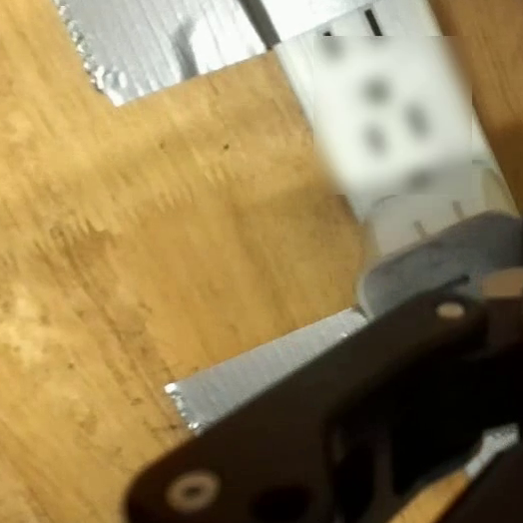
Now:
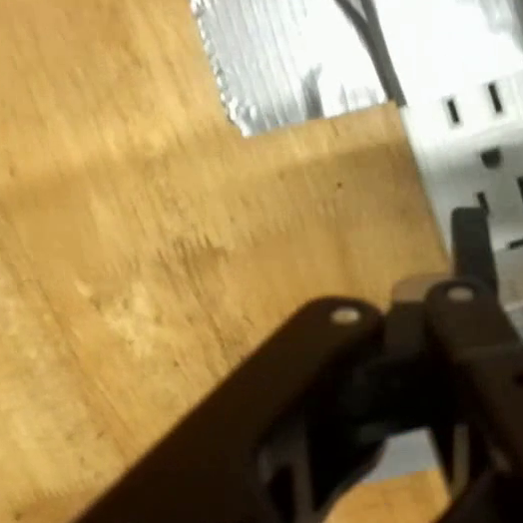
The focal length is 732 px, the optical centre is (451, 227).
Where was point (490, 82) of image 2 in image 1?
[365, 7]
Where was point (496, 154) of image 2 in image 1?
[384, 84]
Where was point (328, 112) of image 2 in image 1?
[204, 69]
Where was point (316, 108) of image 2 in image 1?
[191, 66]
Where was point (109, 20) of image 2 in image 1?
out of view
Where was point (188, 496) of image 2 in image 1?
on the gripper
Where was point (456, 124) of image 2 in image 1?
[335, 56]
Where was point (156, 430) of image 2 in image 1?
[58, 445]
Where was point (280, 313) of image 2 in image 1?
[180, 297]
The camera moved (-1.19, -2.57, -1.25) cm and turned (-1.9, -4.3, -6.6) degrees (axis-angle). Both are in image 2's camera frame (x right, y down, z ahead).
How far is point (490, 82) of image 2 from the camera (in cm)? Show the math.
Same point in image 1: (365, 7)
Lens distortion: small
Corrected for the turn = (365, 7) rotated by (1.9, 4.3, 6.6) degrees = (447, -24)
Disparity in y = -24 - 82 = -106 px
Pixels from centre = -24 - 227 = -251 px
Depth = (focal length * move down - pixels from centre * move ahead) / disparity = (732 * (-2.57) - (-251) * (-1.25)) / (-106) = (-1881.24 - 313.75) / (-106) = -2194.99 / (-106) = 20.7 cm
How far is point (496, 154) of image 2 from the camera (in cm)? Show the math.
Same point in image 1: (384, 84)
Lens distortion: small
Corrected for the turn = (384, 84) rotated by (1.9, 4.3, 6.6) degrees = (457, 56)
Disparity in y = 56 - 154 = -98 px
Pixels from centre = 56 - 227 = -171 px
Depth = (focal length * move down - pixels from centre * move ahead) / disparity = (732 * (-2.57) - (-171) * (-1.25)) / (-98) = (-1881.24 - 213.75) / (-98) = -2094.99 / (-98) = 21.4 cm
